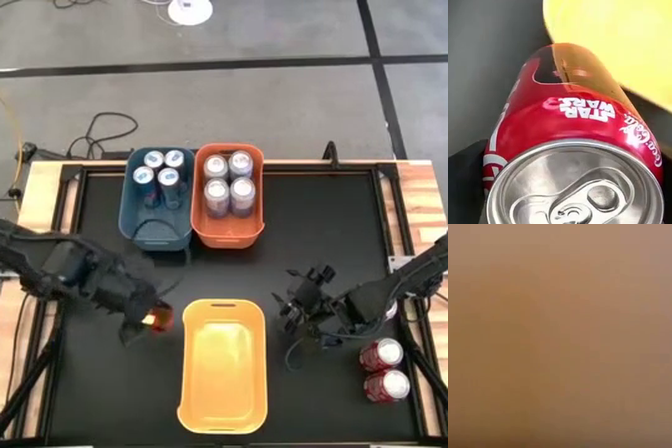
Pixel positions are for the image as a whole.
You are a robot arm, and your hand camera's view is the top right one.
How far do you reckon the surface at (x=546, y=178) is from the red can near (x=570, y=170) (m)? My estimate is 0.008 metres.
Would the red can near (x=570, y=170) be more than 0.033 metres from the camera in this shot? yes
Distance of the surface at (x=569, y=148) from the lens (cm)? It's about 7.4 centimetres away.
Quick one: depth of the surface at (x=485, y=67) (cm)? Its depth is about 32.5 centimetres.
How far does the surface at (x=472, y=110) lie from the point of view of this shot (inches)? The surface at (x=472, y=110) sits about 13.0 inches away.
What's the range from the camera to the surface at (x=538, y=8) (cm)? Approximately 32.6 centimetres.
